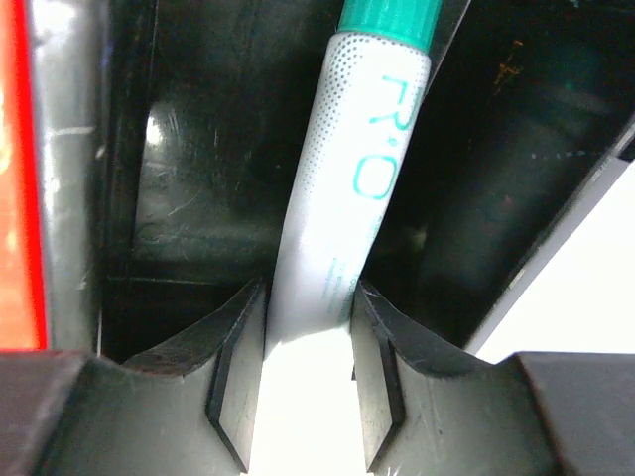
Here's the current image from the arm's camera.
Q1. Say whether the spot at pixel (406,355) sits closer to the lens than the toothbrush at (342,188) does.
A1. yes

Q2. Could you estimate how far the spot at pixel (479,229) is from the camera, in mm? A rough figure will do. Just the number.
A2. 121

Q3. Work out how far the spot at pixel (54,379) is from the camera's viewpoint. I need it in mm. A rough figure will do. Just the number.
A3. 32

